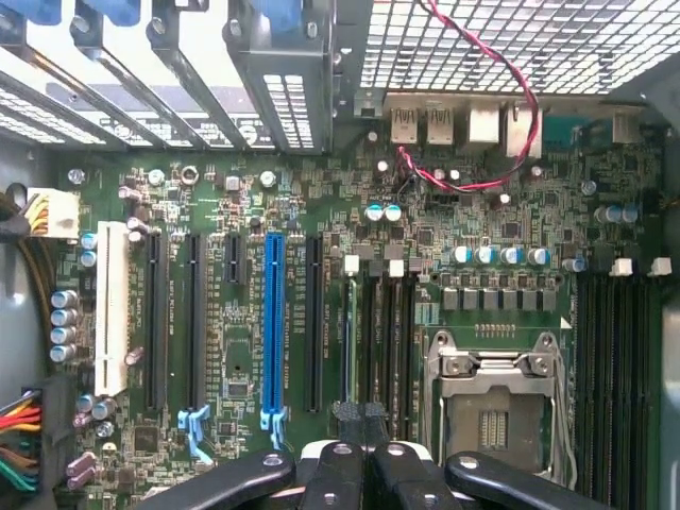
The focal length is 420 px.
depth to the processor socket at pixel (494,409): 8.7 inches.
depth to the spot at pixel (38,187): 8.3 inches.
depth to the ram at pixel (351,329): 8.4 inches.
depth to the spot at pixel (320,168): 8.7 inches.
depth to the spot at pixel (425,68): 6.5 inches.
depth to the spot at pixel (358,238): 8.7 inches.
